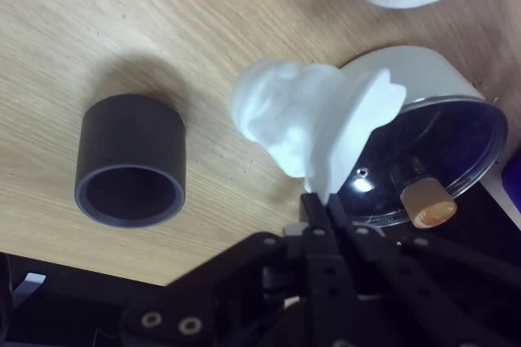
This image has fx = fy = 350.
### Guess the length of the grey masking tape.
12 cm

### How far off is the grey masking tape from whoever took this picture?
28 cm

